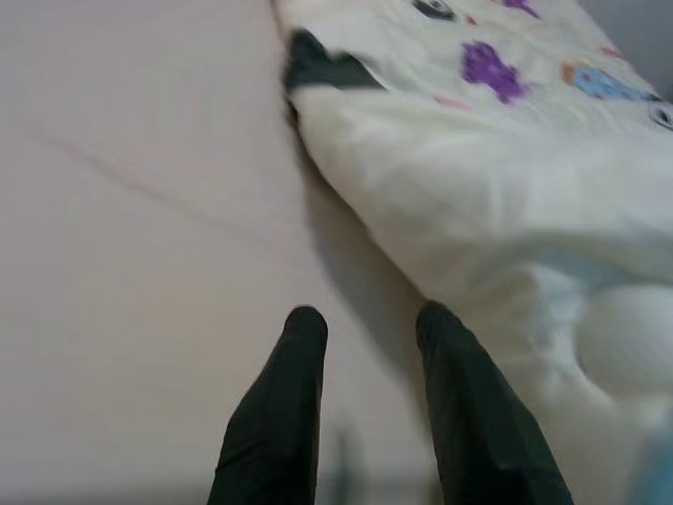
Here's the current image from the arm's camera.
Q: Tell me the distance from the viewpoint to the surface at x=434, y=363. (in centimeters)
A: It's 8.6 centimeters away.
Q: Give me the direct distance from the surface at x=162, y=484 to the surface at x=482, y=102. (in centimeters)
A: Roughly 42.9 centimeters in a straight line.
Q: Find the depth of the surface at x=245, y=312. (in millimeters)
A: Close to 247 millimeters.
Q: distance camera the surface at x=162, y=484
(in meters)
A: Close to 0.188 meters.
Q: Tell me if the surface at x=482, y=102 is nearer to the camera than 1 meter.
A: Yes.
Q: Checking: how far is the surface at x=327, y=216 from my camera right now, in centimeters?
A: About 31.8 centimeters.
